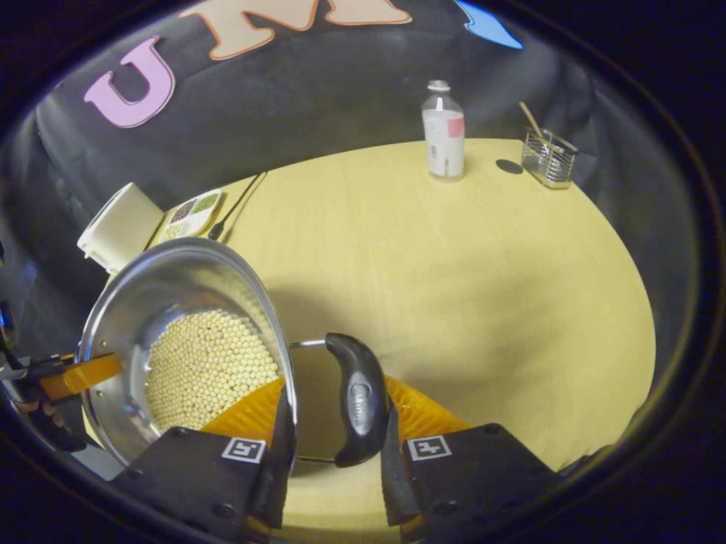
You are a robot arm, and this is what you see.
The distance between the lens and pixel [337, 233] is thirty-three centimetres.
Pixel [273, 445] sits six centimetres from the camera.
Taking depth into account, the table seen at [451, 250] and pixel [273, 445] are twenty-eight centimetres apart.
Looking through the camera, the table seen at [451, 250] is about twenty-nine centimetres away.
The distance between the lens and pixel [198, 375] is seventeen centimetres.
